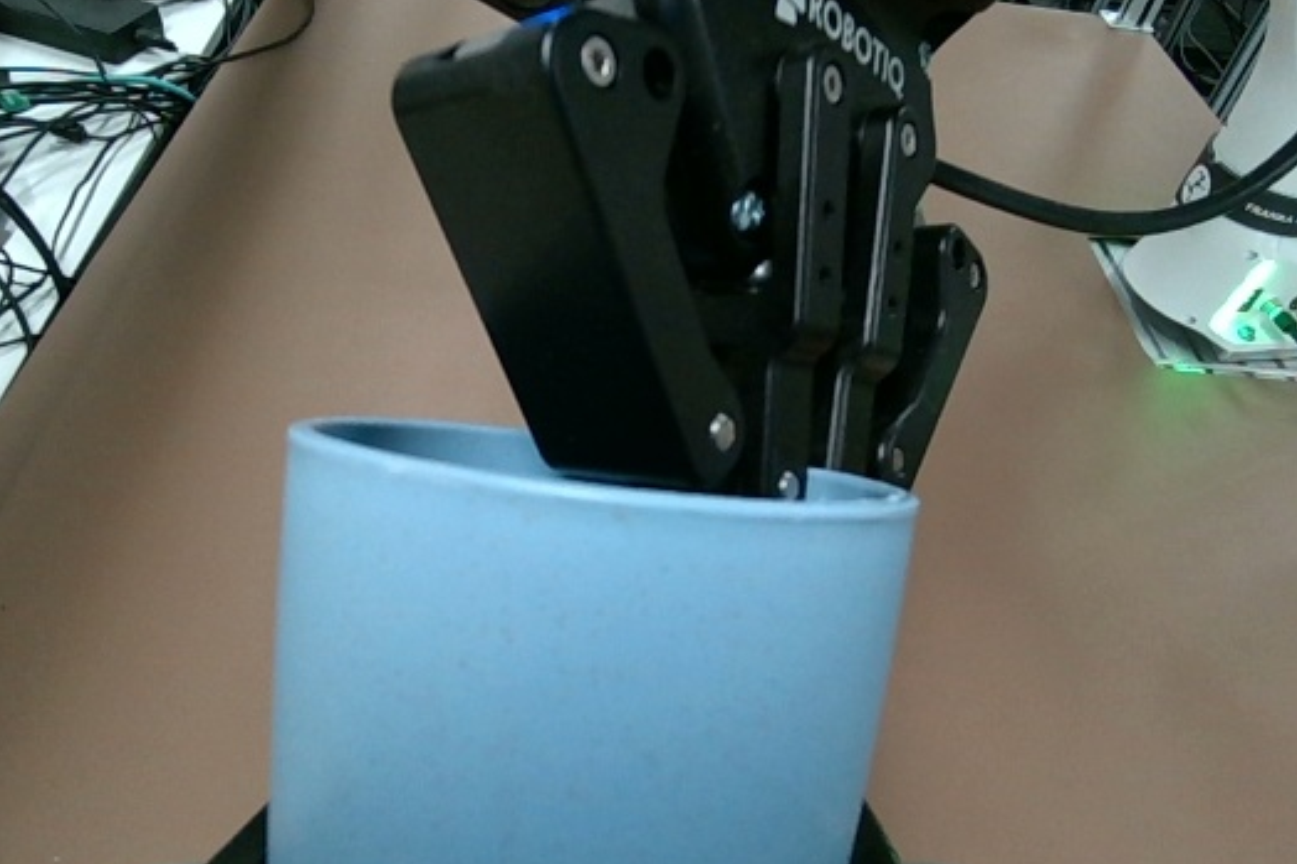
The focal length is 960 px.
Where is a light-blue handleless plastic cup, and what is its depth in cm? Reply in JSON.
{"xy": [582, 709], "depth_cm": 8.9}
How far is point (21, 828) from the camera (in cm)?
48.1
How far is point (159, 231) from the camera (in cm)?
82.8
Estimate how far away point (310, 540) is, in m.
0.098
